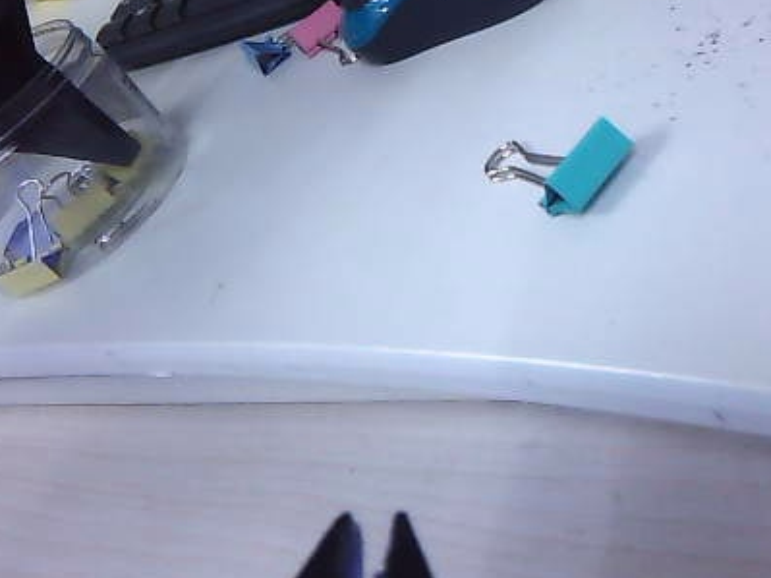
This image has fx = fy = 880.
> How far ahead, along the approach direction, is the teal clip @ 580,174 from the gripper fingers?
13.6 centimeters
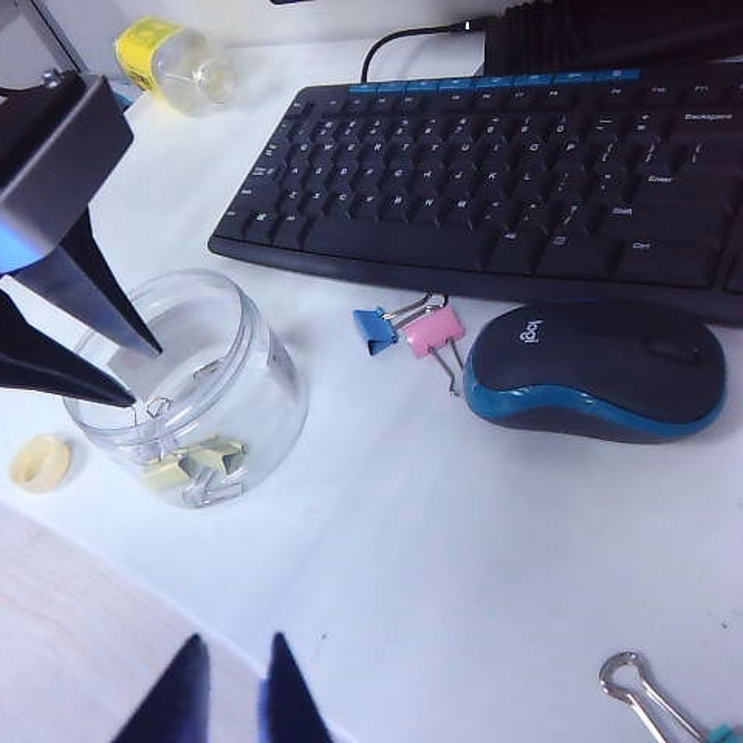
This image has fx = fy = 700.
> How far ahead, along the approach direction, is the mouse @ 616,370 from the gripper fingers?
16.4 centimeters
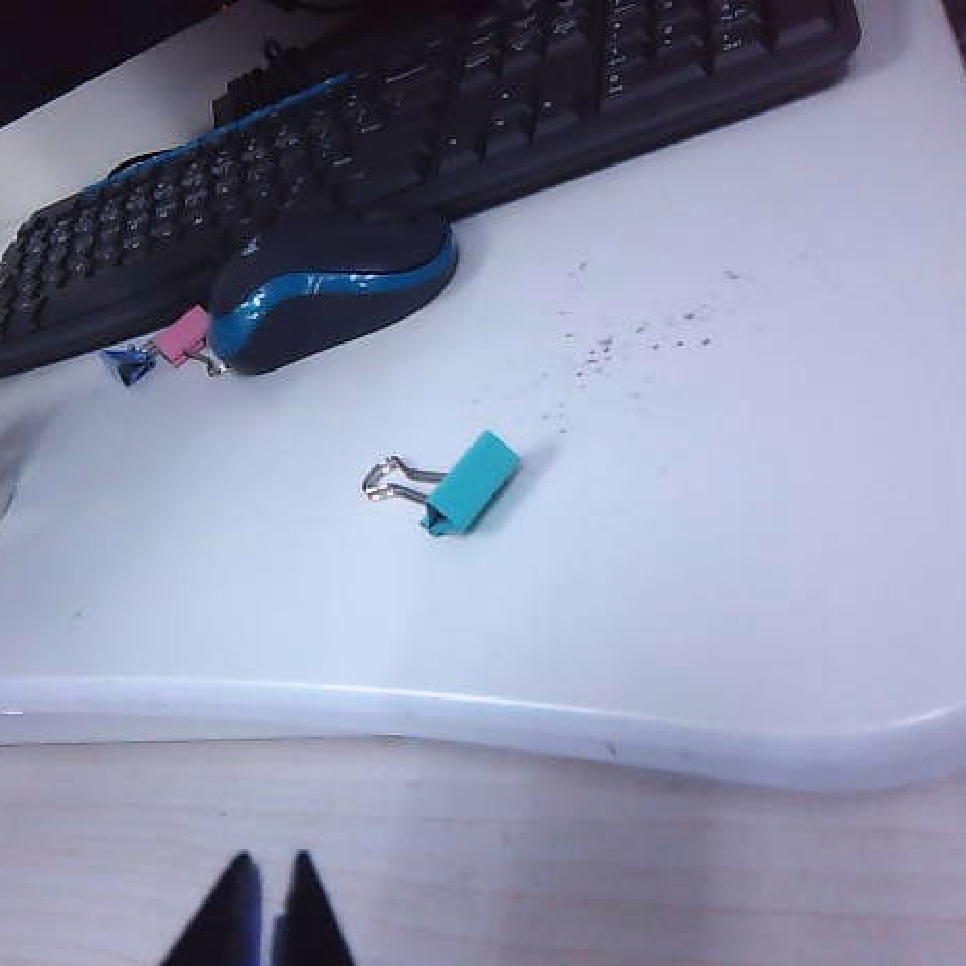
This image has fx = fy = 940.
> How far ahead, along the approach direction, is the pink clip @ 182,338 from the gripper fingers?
31.5 centimeters
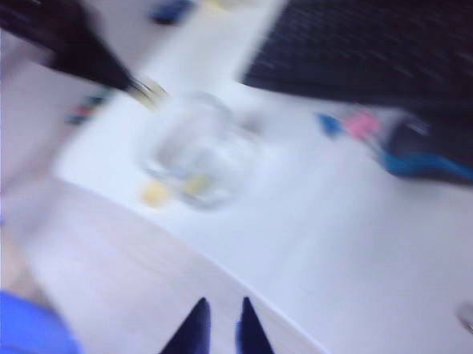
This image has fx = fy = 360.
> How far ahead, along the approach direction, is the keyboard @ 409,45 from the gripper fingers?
27.9 centimeters
